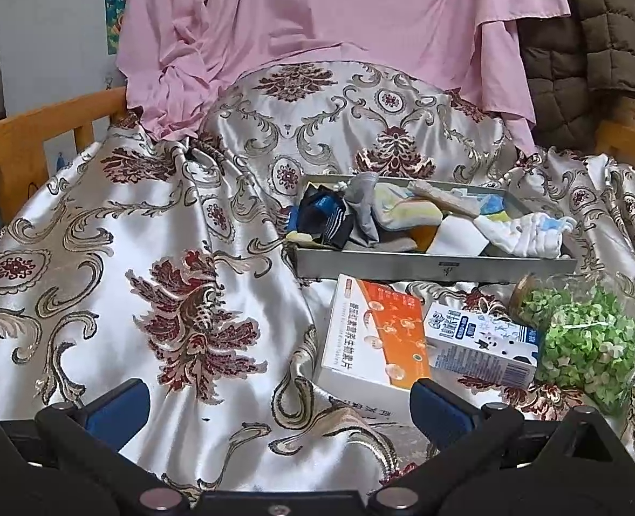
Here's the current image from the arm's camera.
**Question:** Checking: how far is the dark blue sock at (327, 218) from my camera right now? Use a full sentence.
**Answer:** In camera coordinates, the dark blue sock at (327, 218) has a depth of 44.8 centimeters.

**Question:** Of the two, the surface at (437, 251) and the milk carton at (483, 345), which is closest to the camera? Use a full sentence.
**Answer:** Between the surface at (437, 251) and the milk carton at (483, 345), the lens is nearest to the milk carton at (483, 345).

**Question:** Which one is closer to the lens, the yellow striped sock at (405, 210) or the surface at (16, 61), in this image? Use a full sentence.
**Answer:** Between the yellow striped sock at (405, 210) and the surface at (16, 61), the one closer to the camera is the yellow striped sock at (405, 210).

**Question:** Using depth, how far is the surface at (328, 276) from the yellow striped sock at (405, 210)? Use a full sentence.
**Answer:** The estimated distance from the yellow striped sock at (405, 210) to the surface at (328, 276) is 12.2 centimeters.

**Question:** what depth is the white cloth at (526, 235) at
Use a full sentence.
**Answer:** Seen from the camera, the white cloth at (526, 235) lies at a depth of 43.3 centimeters.

**Question:** which is nearer, the grey metal tray at (432, 268) or the orange-and-white box at (370, 340)
Use a full sentence.
**Answer:** In this photo, of the grey metal tray at (432, 268) and the orange-and-white box at (370, 340), the one closer to the camera is the orange-and-white box.

**Question:** Estimate the distance from the camera to the surface at (384, 20). Use a full sentence.
**Answer:** The range from the camera to the surface at (384, 20) is 97.9 centimeters.

**Question:** Camera-wise, the surface at (40, 263) or the surface at (328, 276), which is closer? Use a full sentence.
**Answer:** Depth-wise, of the surface at (40, 263) and the surface at (328, 276), the nearer is the surface at (40, 263).

